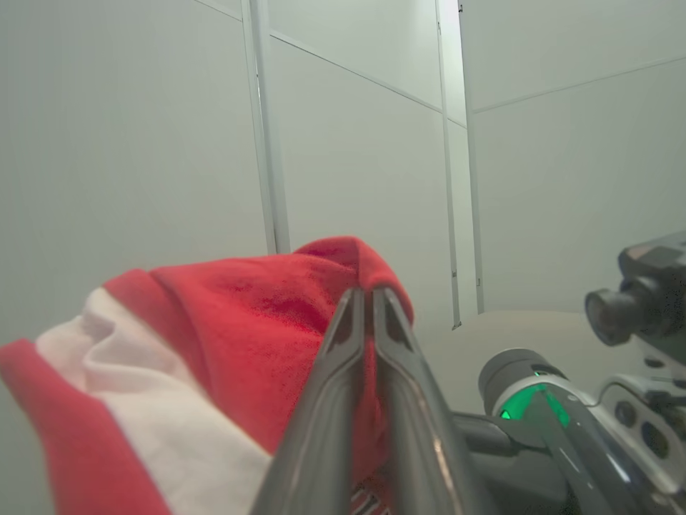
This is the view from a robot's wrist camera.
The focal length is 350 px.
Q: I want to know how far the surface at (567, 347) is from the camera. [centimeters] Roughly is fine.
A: 77 centimeters
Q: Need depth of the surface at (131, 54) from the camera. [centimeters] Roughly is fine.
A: 59 centimeters
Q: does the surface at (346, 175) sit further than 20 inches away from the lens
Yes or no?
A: Yes
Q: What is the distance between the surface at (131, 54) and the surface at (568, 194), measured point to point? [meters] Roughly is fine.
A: 1.21 meters
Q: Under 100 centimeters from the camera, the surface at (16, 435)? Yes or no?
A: Yes
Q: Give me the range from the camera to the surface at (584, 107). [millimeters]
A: 1019 millimeters
